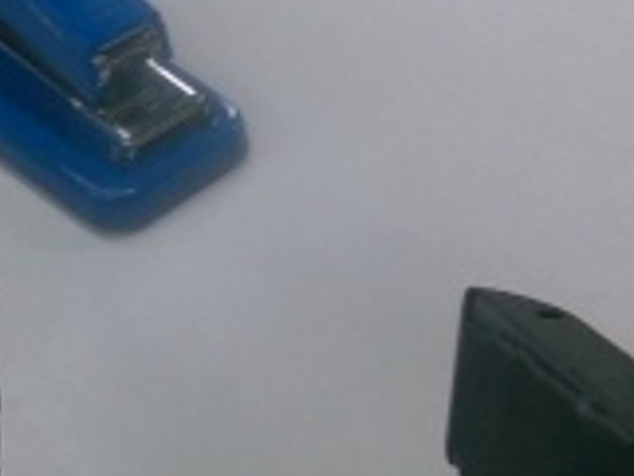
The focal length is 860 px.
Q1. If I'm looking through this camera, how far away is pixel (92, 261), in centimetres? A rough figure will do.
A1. ~19cm

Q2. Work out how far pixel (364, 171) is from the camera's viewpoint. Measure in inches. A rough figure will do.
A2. ~9in

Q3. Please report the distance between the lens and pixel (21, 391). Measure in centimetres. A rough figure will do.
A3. ~16cm

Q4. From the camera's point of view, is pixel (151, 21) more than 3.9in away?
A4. yes

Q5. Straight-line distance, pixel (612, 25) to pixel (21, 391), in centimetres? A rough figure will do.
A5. ~20cm

